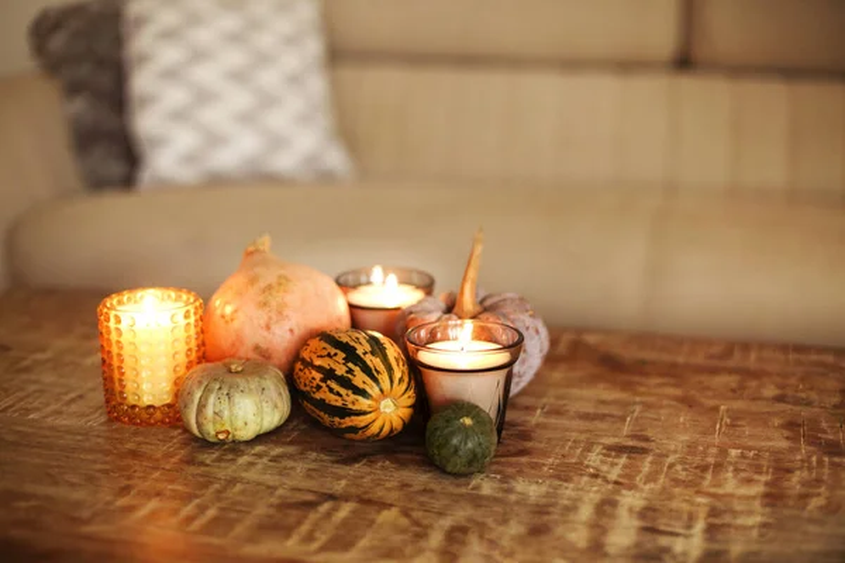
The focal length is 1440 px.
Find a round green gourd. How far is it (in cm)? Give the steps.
Location: (461, 438)
Edges: (435, 413), (486, 465)
Span in pixels = √((486 - 435)² + (465 - 413)²) = 73 px
Real span ≈ 4.7 cm
Depth = focal length × real span / span in pixels = 1440 × 4.7 / 73 = 92.7 cm
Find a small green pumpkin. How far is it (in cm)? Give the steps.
Location: (355, 383)
Edges: (300, 351), (410, 417)
Span in pixels = √((410 - 300)² + (417 - 351)²) = 128 px
Real span ≈ 8.7 cm
Depth = focal length × real span / span in pixels = 1440 × 8.7 / 128 = 97.9 cm
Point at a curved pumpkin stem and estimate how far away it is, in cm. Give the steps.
Location: (471, 282)
Edges: (465, 317), (479, 230)
Span in pixels = √((479 - 465)² + (317 - 230)²) = 88 px
Real span ≈ 6.4 cm
Depth = focal length × real span / span in pixels = 1440 × 6.4 / 88 = 104.7 cm
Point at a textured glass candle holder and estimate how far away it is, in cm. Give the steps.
Location: (148, 352)
Edges: (135, 424), (159, 287)
Span in pixels = √((159 - 135)² + (424 - 287)²) = 139 px
Real span ≈ 9.8 cm
Depth = focal length × real span / span in pixels = 1440 × 9.8 / 139 = 101.5 cm
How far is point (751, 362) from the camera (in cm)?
114.5
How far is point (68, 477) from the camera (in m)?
0.932
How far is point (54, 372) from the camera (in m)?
1.119
